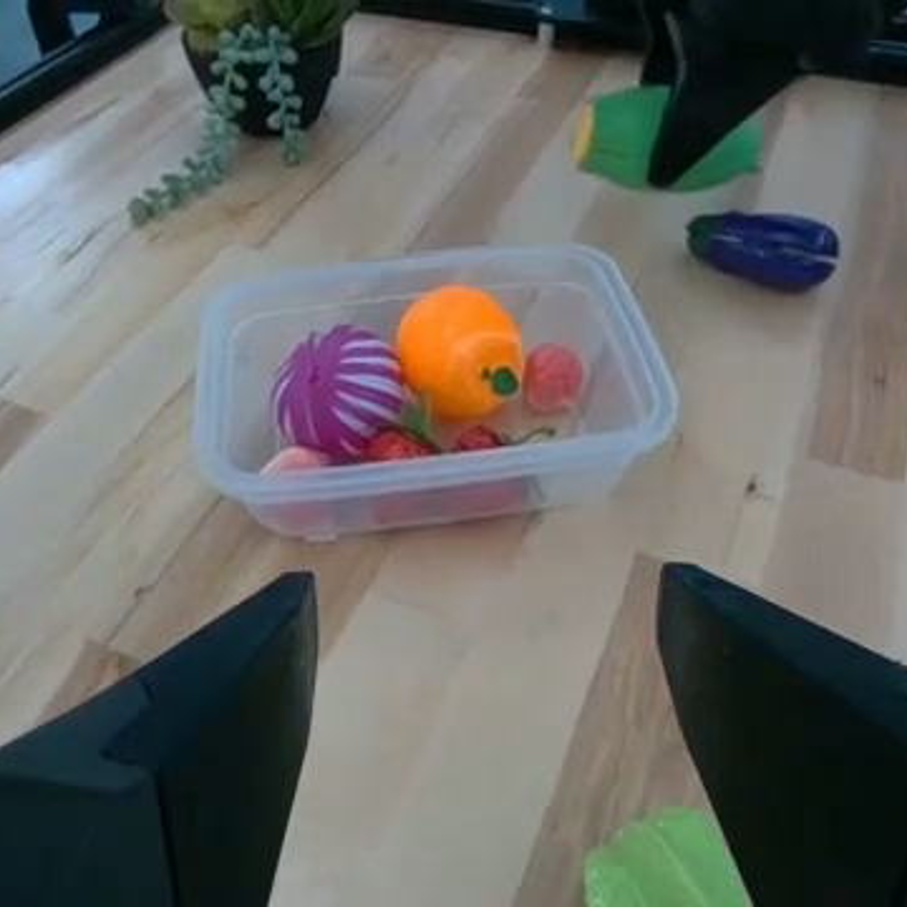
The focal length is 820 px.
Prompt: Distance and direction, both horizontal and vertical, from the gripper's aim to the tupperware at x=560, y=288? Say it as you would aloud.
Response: right six centimetres, then up one centimetre

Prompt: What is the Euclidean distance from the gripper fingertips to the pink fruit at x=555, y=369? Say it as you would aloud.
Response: twenty-six centimetres

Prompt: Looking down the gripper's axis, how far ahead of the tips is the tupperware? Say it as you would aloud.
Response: twenty-six centimetres

